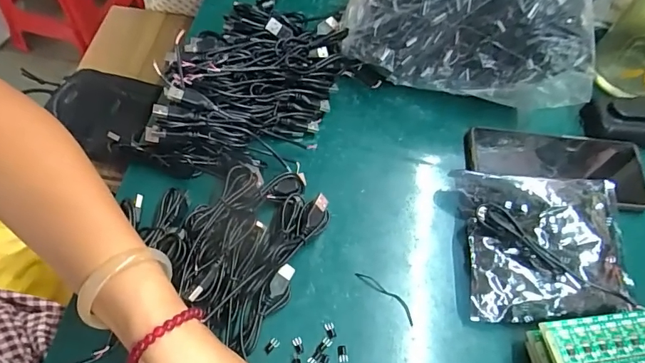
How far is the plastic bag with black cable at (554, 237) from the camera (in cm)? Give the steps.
Endpoints: (451, 173), (636, 306)
Actual size ≈ 19.0 cm
Size in pixels = √((636 − 451)² + (306 − 173)²) = 228 px
Focal length ≈ 440 px
Distance = focal length × actual size / size in pixels = 440 × 19.0 / 228 = 36.7 cm
